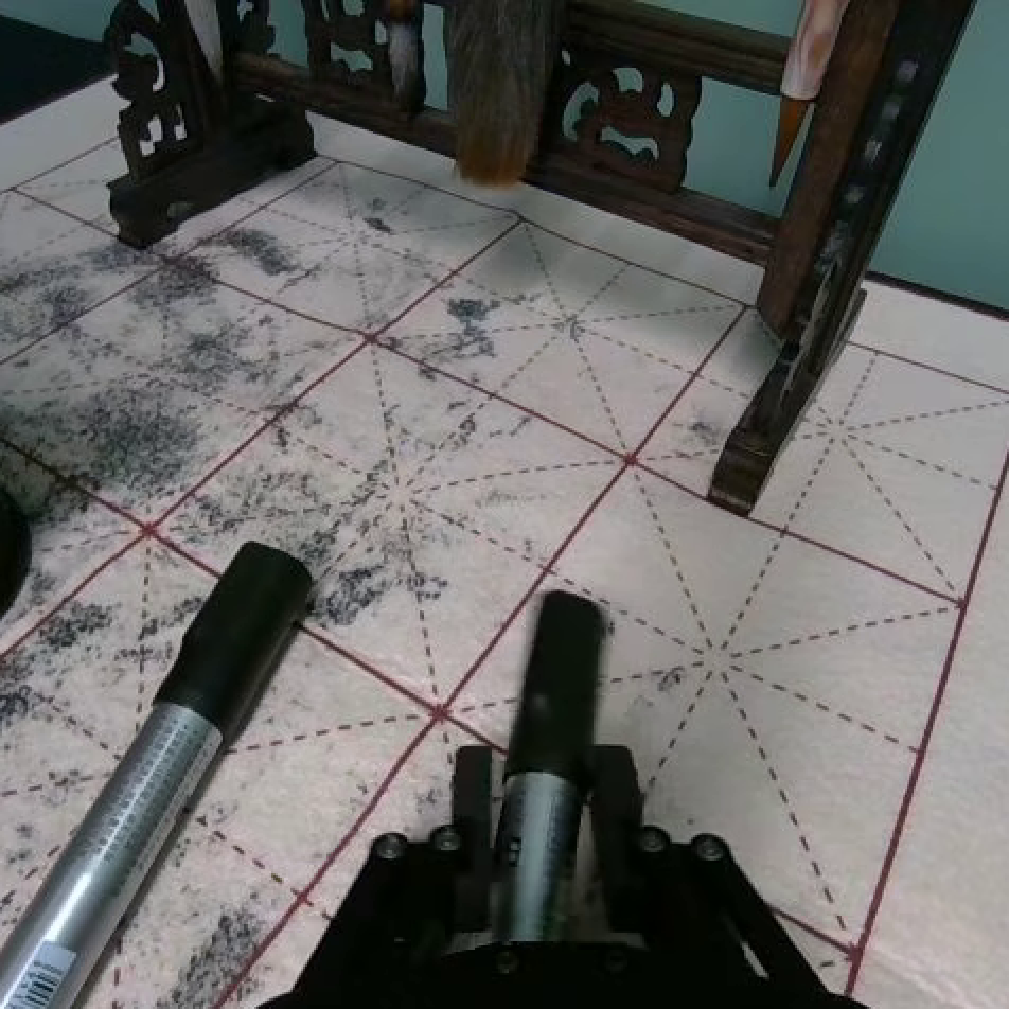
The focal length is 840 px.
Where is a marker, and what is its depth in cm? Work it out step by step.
Location: (238, 636)
Opposite edges: (110, 776), (176, 815)
Apparent size = √((176 - 110)² + (815 - 776)²) = 77 px
True size ≈ 1.6 cm
Distance from the camera = focal length · true size / apparent size = 840 · 1.6 / 77 = 17.5 cm
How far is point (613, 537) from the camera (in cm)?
23.4
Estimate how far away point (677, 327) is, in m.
0.300
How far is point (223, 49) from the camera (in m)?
0.293
